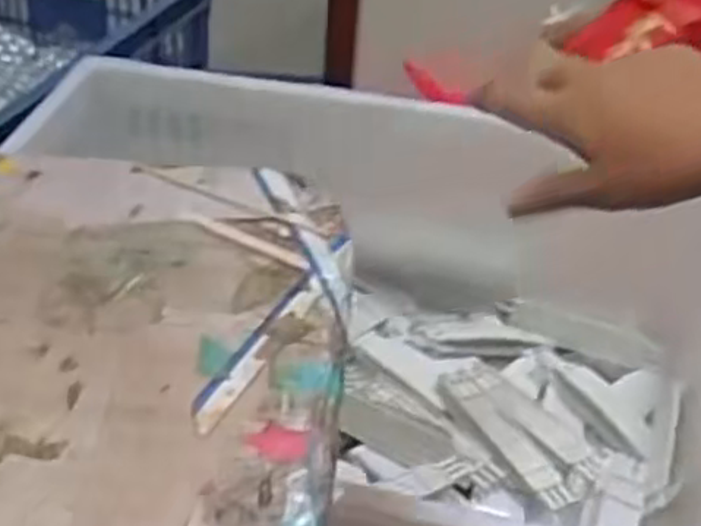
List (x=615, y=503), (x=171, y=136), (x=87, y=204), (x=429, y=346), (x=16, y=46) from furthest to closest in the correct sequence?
(x=16, y=46) → (x=171, y=136) → (x=429, y=346) → (x=615, y=503) → (x=87, y=204)

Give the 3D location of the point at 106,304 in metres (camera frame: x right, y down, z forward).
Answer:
(-0.131, 0.022, 0.484)

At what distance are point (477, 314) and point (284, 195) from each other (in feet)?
2.027

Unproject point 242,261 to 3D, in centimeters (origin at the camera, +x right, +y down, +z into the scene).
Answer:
(-6.2, -0.1, 52.0)

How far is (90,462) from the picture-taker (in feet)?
1.316

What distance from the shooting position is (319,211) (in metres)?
0.567

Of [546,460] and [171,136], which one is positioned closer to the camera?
[546,460]

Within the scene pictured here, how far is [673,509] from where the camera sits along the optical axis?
0.957 m

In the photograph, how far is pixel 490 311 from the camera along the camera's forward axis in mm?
1160

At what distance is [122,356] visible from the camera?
0.453m

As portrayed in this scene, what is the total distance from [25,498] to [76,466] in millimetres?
27

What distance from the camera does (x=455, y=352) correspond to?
1.159m

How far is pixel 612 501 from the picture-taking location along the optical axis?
958mm

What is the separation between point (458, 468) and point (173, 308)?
0.519 m

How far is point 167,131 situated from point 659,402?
2.373ft

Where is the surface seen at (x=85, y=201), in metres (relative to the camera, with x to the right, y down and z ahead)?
(-0.165, -0.039, 0.562)

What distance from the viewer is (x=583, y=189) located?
52.0cm

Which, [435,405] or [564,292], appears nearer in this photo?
[435,405]

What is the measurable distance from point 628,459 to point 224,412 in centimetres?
69.2

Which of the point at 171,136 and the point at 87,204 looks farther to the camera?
the point at 171,136

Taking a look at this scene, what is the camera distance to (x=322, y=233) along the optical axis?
0.544 meters

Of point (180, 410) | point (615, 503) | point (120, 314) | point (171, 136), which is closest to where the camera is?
point (180, 410)

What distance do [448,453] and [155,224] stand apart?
49.4 centimetres
